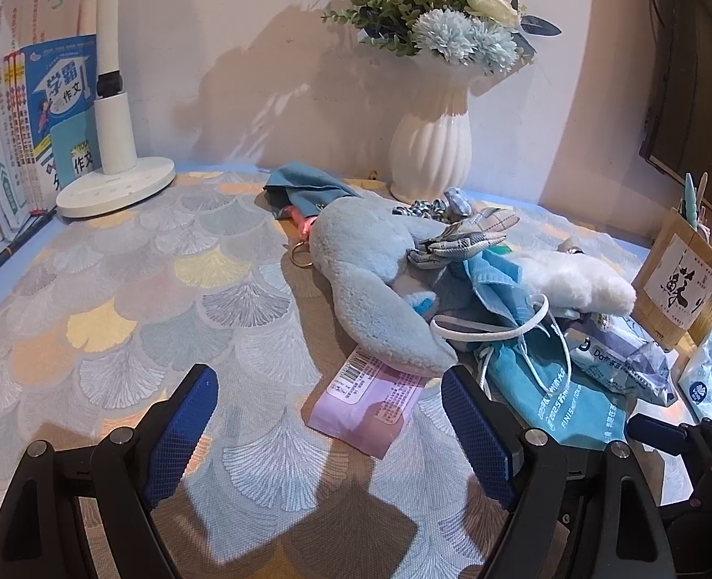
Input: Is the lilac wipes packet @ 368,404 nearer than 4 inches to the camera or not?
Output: no
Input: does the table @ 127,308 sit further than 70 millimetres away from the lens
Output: yes
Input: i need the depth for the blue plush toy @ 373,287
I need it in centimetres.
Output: 16.8 centimetres
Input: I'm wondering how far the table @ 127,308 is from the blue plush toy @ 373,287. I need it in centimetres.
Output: 15.5 centimetres
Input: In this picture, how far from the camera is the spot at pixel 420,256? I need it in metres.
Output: 0.183 metres
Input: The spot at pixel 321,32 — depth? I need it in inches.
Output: 11.5 inches
